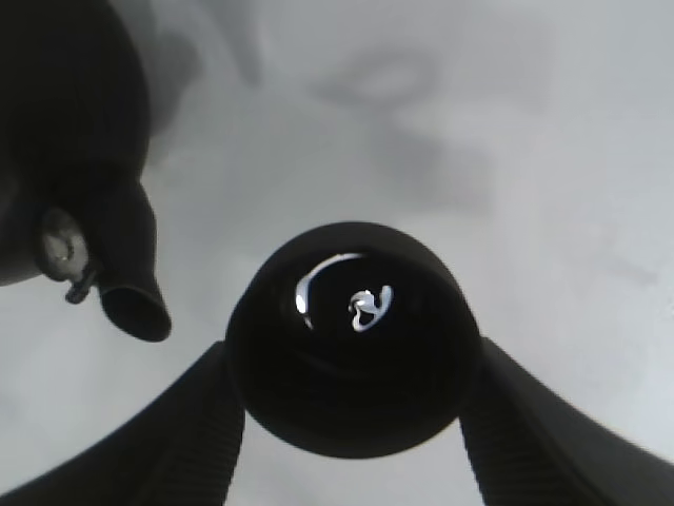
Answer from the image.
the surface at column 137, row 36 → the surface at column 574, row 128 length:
18.1 cm
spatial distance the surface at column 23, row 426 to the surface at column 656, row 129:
32.2 cm
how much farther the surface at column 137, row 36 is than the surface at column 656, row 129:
4.1 cm
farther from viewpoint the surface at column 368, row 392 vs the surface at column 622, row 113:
the surface at column 622, row 113
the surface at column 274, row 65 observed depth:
21.6 cm
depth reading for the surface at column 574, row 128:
19.3 cm
